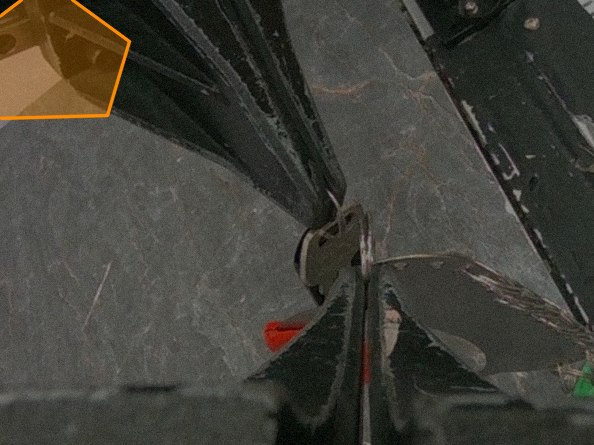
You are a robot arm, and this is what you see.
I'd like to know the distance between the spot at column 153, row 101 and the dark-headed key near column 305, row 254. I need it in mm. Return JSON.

{"value_mm": 58}

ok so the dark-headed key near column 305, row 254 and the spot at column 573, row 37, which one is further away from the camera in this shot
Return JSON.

{"value": "spot at column 573, row 37"}

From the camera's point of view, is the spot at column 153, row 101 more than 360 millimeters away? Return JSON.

{"value": false}

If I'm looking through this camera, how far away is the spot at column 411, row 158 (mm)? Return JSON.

{"value_mm": 440}

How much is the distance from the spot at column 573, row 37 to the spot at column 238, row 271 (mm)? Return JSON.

{"value_mm": 320}

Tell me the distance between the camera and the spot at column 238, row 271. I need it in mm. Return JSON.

{"value_mm": 502}

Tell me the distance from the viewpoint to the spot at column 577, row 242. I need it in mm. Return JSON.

{"value_mm": 343}

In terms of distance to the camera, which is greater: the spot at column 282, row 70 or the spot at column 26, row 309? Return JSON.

{"value": "spot at column 26, row 309"}

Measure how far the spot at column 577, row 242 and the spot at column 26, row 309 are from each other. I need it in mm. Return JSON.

{"value_mm": 566}

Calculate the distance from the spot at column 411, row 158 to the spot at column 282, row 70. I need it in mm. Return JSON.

{"value_mm": 323}

